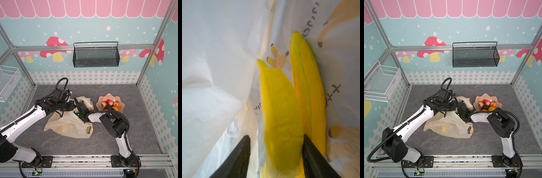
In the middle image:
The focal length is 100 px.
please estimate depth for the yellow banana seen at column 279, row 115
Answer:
7.7 centimeters
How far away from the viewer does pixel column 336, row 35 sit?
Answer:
8.6 centimeters
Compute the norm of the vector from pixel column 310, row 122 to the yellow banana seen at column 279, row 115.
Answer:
3.4 centimeters
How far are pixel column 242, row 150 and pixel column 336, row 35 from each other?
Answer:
12.1 centimeters
